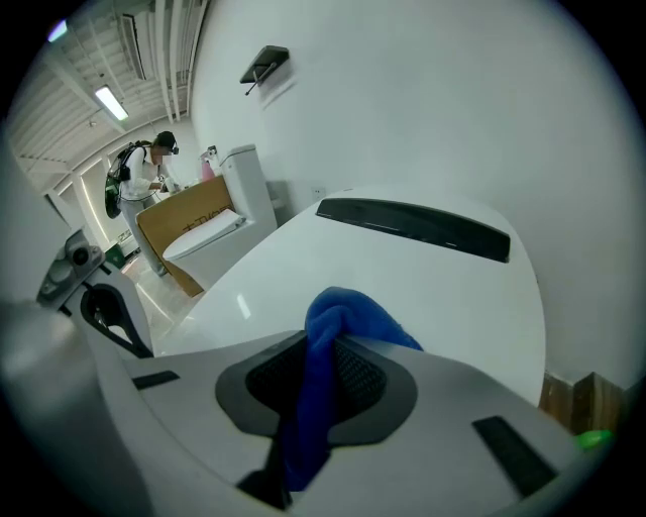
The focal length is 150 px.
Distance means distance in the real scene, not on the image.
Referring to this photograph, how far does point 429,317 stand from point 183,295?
1.469 metres

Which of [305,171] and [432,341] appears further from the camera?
[305,171]

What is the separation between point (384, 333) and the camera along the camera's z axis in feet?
0.321

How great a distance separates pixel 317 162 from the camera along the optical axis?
54.1cm

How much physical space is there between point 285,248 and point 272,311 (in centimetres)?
10.6

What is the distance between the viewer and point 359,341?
87 millimetres

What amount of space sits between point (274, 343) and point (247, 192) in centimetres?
71.5

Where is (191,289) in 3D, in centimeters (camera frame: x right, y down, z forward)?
(-94.3, 21.8, 88.7)

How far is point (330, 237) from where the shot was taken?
8.82 inches

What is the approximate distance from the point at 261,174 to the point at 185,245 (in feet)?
1.620

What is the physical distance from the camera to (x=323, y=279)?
17.3 centimetres

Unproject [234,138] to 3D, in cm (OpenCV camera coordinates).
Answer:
(-73.5, -99.6, 97.5)

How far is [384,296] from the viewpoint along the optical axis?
0.139 meters

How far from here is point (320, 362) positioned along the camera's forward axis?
0.093m

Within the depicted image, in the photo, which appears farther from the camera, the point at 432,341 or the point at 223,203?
the point at 223,203

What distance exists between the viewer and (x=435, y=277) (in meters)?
0.136

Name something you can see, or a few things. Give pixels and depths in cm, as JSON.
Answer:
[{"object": "lid", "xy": [405, 273], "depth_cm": 14.9}, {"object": "cloth", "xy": [329, 353], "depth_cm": 9.3}]

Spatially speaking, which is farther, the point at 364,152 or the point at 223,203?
the point at 223,203
